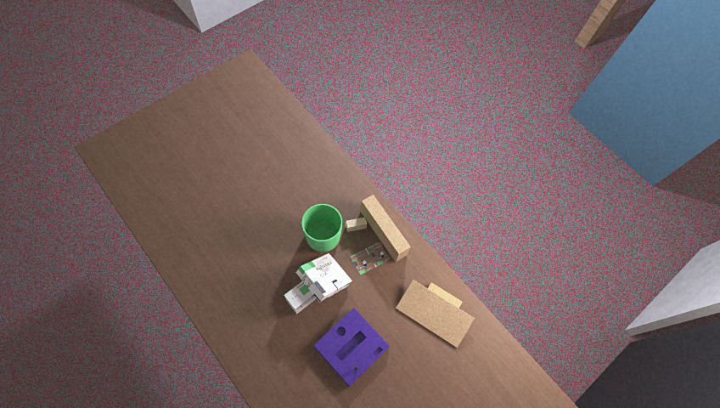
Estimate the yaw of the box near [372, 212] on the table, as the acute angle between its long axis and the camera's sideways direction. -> ~57 deg.
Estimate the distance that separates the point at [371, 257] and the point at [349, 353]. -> ~0.236 m.
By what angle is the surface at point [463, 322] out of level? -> ~16 deg.
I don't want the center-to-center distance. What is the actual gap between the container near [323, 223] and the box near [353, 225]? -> ~0.017 m.
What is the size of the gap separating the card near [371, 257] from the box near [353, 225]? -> ~0.047 m.
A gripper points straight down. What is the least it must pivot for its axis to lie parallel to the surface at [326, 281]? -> ~53 deg.
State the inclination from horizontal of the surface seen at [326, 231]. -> ~0 deg.
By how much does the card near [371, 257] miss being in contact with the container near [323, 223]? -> ~0.046 m.
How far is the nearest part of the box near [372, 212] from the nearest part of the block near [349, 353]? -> ~0.158 m.
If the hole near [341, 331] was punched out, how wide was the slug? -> ~0.022 m.
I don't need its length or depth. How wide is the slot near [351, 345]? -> ~0.022 m.
